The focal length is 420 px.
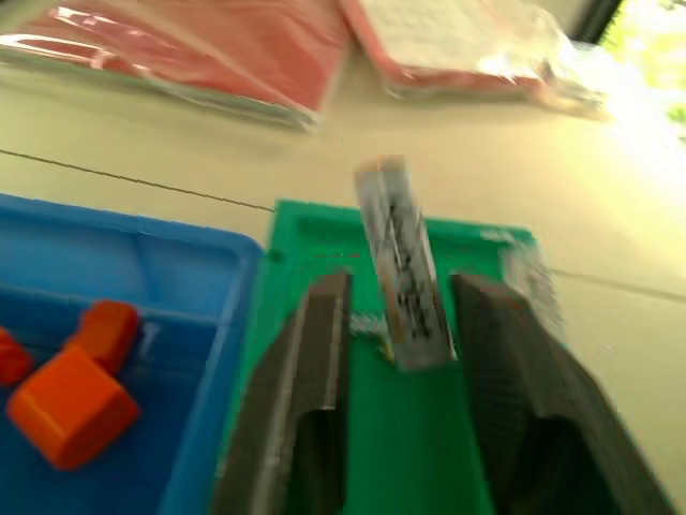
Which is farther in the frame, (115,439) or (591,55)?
(591,55)

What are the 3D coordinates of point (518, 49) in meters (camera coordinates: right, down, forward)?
(0.174, -0.200, 0.404)

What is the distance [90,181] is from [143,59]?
119mm

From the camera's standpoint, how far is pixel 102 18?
1.159ft

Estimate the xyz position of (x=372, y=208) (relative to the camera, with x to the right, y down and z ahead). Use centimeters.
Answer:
(0.8, -1.1, 9.7)

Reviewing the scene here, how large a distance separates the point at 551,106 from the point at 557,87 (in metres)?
0.019

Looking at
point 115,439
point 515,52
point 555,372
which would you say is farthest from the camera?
point 515,52

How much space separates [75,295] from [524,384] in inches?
8.09

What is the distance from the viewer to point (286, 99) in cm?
33.8

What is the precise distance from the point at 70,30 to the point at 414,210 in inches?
14.85

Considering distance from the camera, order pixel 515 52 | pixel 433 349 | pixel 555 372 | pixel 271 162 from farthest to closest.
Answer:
1. pixel 515 52
2. pixel 271 162
3. pixel 433 349
4. pixel 555 372

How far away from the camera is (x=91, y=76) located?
33.6 centimetres

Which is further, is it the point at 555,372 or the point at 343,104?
the point at 343,104

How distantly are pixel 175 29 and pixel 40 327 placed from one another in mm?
284

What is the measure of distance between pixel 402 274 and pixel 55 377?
0.149 m

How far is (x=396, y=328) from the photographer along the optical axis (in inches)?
3.59

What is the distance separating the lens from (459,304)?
8.9 cm

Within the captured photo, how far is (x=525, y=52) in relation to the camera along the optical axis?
15.94 inches

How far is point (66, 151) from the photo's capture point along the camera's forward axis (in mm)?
282

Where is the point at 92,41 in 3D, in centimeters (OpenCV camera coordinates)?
(-19.4, -17.1, 33.1)

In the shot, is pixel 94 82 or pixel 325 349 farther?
pixel 94 82

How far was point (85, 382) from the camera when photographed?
0.165 metres

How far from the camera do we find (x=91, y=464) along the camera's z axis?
16.5cm
